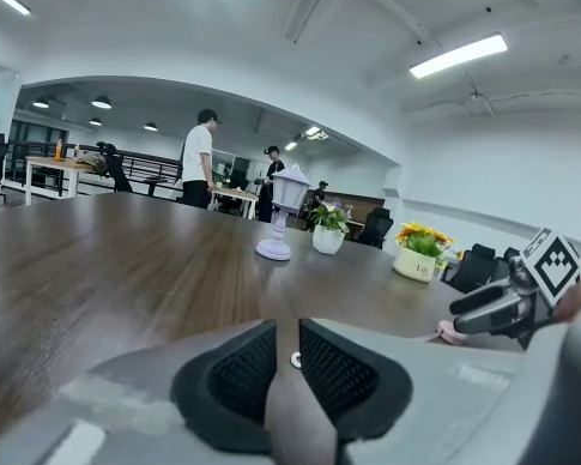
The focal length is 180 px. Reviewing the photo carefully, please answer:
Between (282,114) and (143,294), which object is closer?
(143,294)

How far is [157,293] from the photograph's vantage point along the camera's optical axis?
164mm

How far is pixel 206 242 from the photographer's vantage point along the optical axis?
34.8cm

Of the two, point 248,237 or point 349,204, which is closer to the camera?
point 248,237

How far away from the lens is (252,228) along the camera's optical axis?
57.5 centimetres

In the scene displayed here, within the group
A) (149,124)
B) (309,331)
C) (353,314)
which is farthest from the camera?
(149,124)

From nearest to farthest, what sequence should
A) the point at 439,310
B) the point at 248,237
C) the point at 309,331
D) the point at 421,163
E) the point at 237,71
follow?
the point at 309,331
the point at 439,310
the point at 248,237
the point at 237,71
the point at 421,163

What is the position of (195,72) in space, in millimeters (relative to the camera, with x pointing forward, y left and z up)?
(1990, 1432, 2440)

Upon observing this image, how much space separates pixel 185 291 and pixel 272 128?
5896 millimetres

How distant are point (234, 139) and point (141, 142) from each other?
2.580 m

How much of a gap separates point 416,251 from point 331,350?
0.552m

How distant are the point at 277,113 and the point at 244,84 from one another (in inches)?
27.97

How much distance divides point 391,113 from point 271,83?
93.89 inches

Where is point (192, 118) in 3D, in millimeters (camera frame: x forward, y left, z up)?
(3724, 2467, 2886)

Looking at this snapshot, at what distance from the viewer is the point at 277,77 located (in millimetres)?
2332

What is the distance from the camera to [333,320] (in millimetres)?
211

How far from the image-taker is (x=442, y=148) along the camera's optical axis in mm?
2464

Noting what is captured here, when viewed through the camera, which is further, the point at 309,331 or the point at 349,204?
the point at 349,204

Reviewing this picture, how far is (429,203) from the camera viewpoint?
269.1 cm

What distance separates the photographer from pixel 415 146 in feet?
9.984

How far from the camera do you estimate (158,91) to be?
9.613ft

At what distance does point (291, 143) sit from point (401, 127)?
3141mm

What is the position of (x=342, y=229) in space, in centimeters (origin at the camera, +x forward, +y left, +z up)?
(47.2, -13.7, 0.8)
